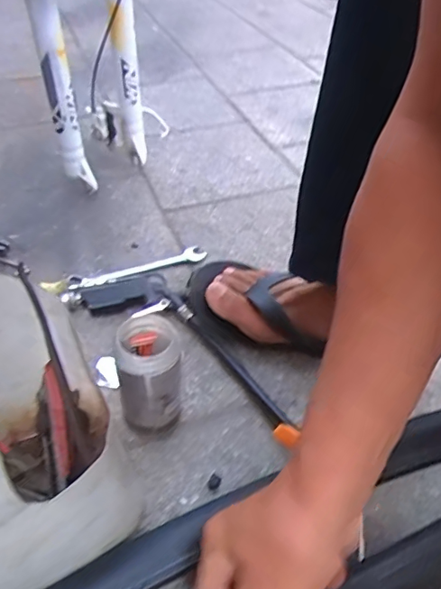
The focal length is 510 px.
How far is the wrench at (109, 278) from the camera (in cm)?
67.4
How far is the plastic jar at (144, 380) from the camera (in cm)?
48.4
